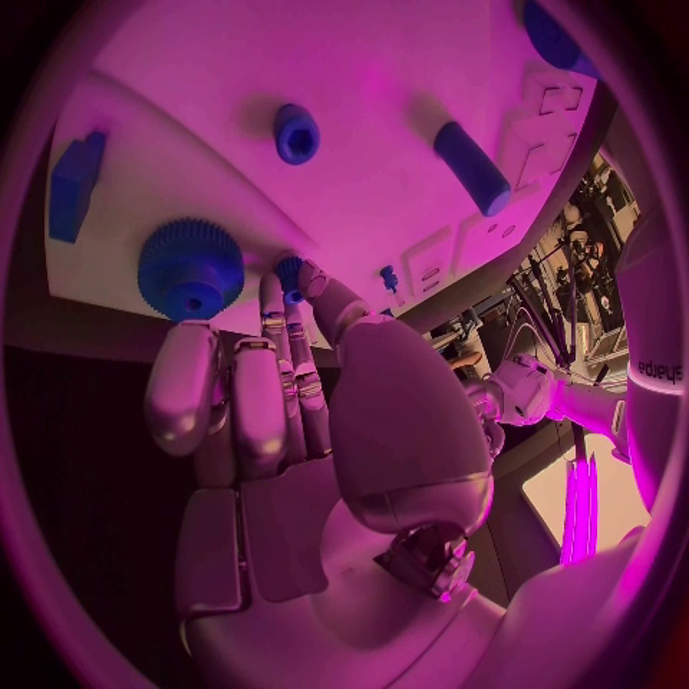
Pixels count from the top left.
Query: Pixel (323, 167): less than 5.4 cm from camera? Return a boolean.
Result: false
Query: If I'm looking through this camera, how far away is the small blue peg located at (292, 269)? Answer in a sentence. (Use "unknown" if it's out of view.)
Result: The camera is 12.0 cm from the small blue peg located at (292, 269).
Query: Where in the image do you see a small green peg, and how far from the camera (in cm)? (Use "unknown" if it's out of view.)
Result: unknown
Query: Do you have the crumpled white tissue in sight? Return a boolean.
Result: false
